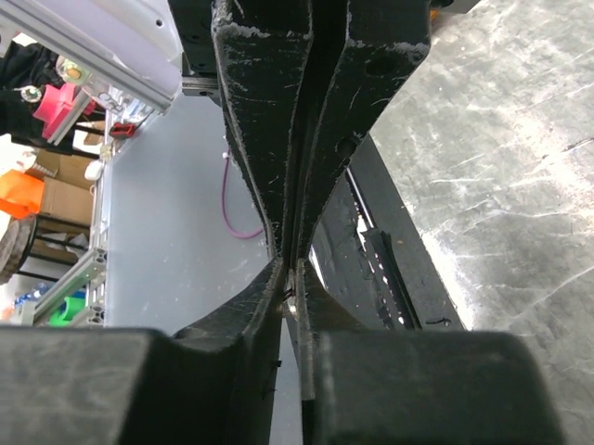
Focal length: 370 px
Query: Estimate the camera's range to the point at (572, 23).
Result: around 29.5 centimetres
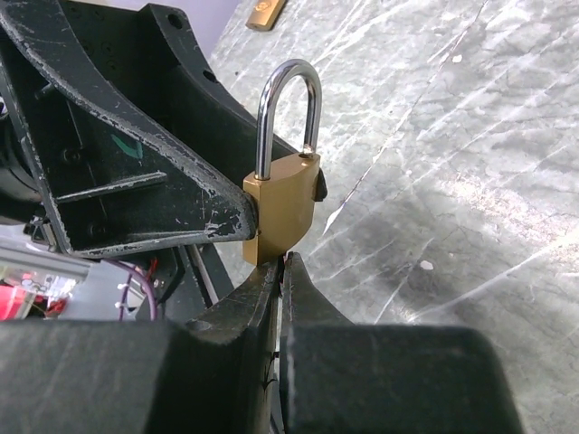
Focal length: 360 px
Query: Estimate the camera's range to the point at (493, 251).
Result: around 18.1 centimetres
